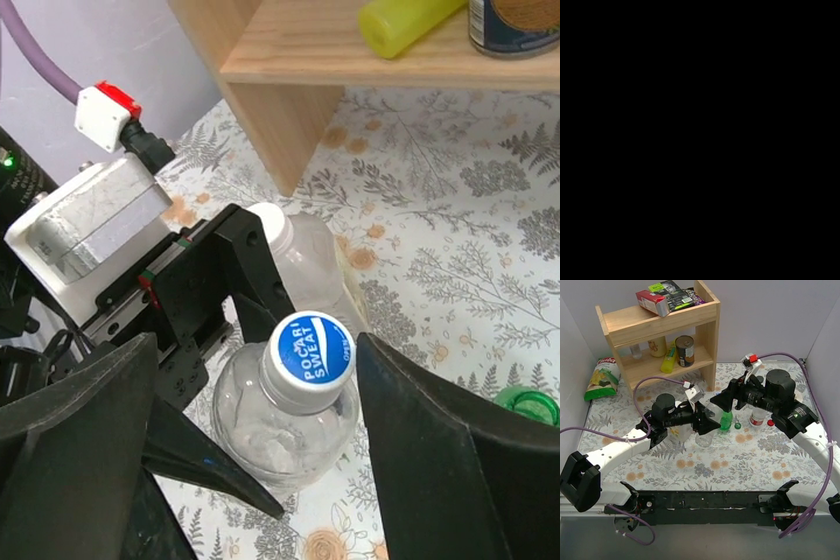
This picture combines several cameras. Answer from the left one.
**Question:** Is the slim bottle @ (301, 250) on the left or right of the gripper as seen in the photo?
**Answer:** right

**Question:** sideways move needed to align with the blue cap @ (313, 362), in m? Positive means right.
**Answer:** 0.019

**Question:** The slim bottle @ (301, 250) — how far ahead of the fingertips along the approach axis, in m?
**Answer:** 0.154

